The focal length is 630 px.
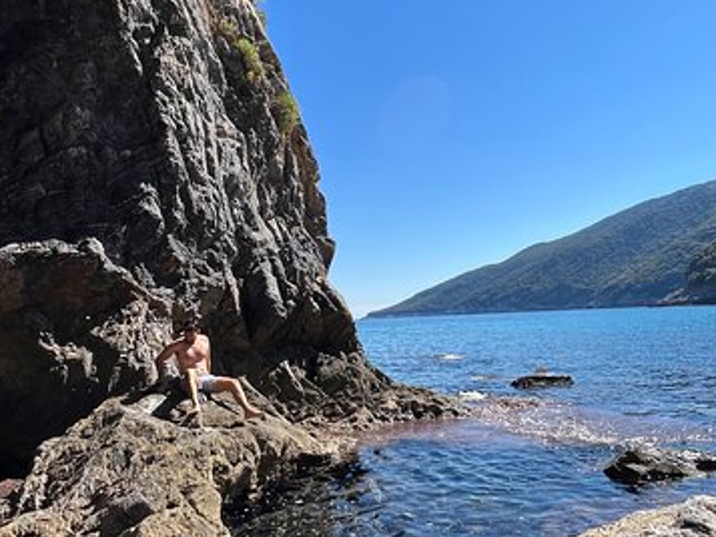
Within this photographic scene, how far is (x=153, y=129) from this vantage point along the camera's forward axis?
1767 cm

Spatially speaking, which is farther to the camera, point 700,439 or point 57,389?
point 700,439

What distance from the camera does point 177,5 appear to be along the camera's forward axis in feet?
67.2

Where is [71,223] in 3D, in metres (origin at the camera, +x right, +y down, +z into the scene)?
(-7.53, -1.17, 15.99)

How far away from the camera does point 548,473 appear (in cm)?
1472

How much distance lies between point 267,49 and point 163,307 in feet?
54.6

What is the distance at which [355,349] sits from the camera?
81.9ft

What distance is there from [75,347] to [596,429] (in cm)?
1582

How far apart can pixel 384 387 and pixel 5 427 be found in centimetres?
1409

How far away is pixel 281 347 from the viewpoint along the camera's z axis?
21640 mm

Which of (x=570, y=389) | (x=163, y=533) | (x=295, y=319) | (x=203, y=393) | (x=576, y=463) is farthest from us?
(x=570, y=389)

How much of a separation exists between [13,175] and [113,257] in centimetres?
373

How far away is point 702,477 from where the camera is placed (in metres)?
14.4

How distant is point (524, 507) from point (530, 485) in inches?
69.1

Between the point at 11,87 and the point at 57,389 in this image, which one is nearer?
the point at 57,389

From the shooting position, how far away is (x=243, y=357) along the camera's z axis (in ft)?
64.8

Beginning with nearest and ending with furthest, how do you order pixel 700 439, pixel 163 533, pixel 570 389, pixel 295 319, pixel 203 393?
pixel 163 533, pixel 203 393, pixel 700 439, pixel 295 319, pixel 570 389

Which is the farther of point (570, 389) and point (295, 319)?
point (570, 389)

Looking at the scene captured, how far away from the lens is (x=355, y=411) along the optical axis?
21727 millimetres

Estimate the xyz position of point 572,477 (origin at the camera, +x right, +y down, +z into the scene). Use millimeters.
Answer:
(4649, 4616, 14320)

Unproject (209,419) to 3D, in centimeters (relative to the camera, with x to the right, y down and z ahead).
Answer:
(-286, 290, 1185)

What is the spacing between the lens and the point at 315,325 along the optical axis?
22907 millimetres

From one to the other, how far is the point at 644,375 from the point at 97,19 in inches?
1255
